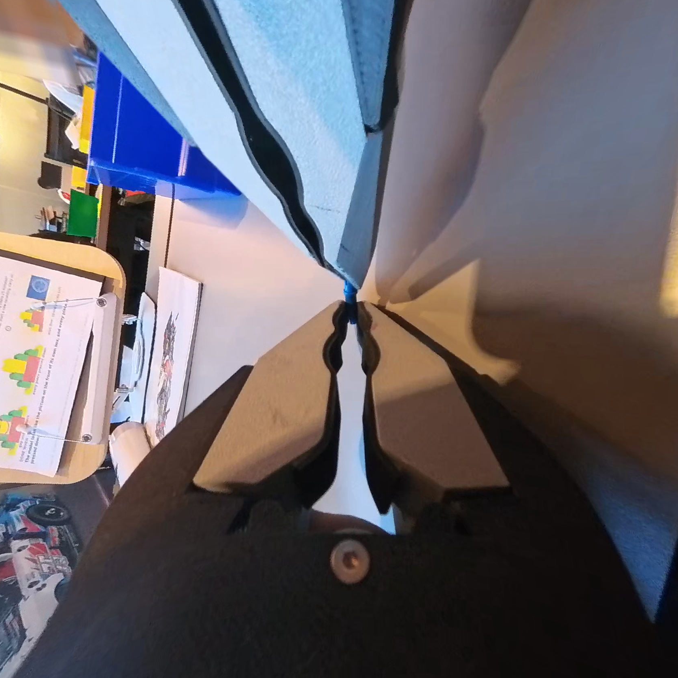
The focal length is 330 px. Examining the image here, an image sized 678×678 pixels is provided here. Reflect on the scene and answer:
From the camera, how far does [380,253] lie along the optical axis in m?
0.147

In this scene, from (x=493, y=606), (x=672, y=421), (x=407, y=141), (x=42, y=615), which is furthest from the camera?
(x=42, y=615)

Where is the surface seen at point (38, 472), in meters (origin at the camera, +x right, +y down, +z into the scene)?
(-0.421, 0.187, 0.483)

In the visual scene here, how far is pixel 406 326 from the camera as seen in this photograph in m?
0.132

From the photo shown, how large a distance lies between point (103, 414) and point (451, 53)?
1.863 feet

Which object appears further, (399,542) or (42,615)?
(42,615)

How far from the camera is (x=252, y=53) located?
0.221 feet

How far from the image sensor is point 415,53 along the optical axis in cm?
13.7

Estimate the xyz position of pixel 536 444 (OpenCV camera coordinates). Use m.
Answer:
(0.044, 0.023, 0.071)

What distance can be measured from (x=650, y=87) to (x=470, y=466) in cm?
10.1

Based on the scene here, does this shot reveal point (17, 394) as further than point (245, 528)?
Yes

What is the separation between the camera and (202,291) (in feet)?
1.167

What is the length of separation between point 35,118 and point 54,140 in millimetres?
3059

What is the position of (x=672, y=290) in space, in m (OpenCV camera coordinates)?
(0.077, -0.011, 0.071)

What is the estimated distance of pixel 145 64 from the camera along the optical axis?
0.082 metres

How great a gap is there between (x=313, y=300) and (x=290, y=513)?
130 millimetres

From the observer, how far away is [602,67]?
0.083 m

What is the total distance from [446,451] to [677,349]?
2.26 inches

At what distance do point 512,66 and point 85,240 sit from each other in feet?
6.949

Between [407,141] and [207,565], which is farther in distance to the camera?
[407,141]

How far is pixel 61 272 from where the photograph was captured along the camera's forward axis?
469mm

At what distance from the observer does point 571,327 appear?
0.284 feet

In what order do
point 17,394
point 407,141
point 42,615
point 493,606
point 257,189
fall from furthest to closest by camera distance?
point 42,615, point 17,394, point 407,141, point 257,189, point 493,606
